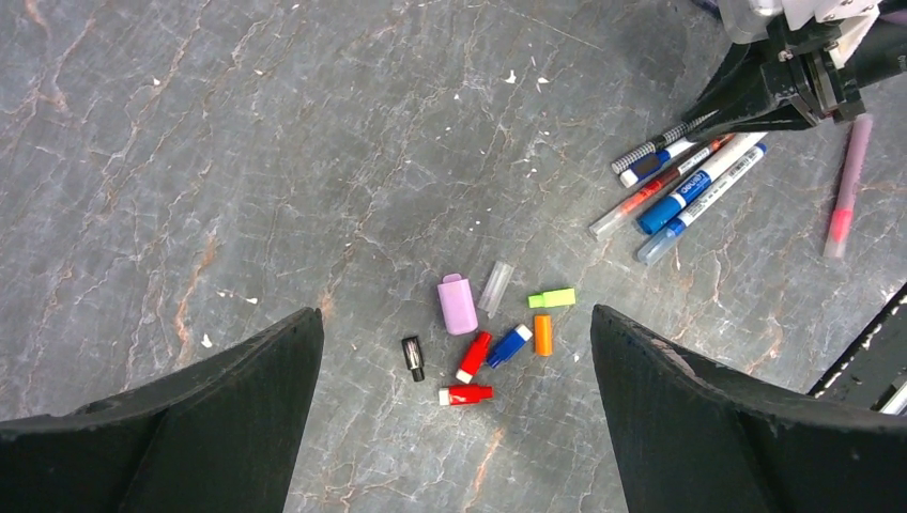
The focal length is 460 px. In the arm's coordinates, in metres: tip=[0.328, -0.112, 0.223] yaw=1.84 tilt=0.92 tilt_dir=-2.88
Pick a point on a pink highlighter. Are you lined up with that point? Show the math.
Pink highlighter: pixel (458, 309)
Spot straight below the gripper: (457, 293)
Gap right in the image ≈ 0.000 m
Gap up in the image ≈ -0.012 m
Image right, in the arm's axes = (cos(yaw), sin(yaw)) = (cos(1.84), sin(1.84)) = (-0.266, 0.964)
Image up, in the arm's axes = (-sin(yaw), cos(yaw)) = (-0.964, -0.266)
Move = gap right × image right + gap up × image up = 0.000 × (-0.266, 0.964) + (-0.012) × (-0.964, -0.266) = (0.012, 0.003) m
New position = tip + move = (0.328, -0.112) + (0.012, 0.003) = (0.340, -0.109) m
Distance to move = √(0.012² + 0.003²) = 0.012 m
Lined up (within 0.02 m)? 0.012 < 0.02, so yes
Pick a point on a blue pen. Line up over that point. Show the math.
Blue pen: pixel (662, 241)
Spot straight below the gripper: (457, 293)
Gap right in the image ≈ 0.160 m
Gap up in the image ≈ 0.039 m
Image right, in the arm's axes = (cos(yaw), sin(yaw)) = (cos(1.84), sin(1.84)) = (-0.266, 0.964)
Image up, in the arm's axes = (-sin(yaw), cos(yaw)) = (-0.964, -0.266)
Move = gap right × image right + gap up × image up = 0.160 × (-0.266, 0.964) + 0.039 × (-0.964, -0.266) = (-0.080, 0.144) m
New position = tip + move = (0.328, -0.112) + (-0.080, 0.144) = (0.248, 0.032) m
Distance to move = √((-0.080)² + 0.144²) = 0.165 m
Already lined up (within 0.02 m)? 0.165 ≥ 0.02, so no
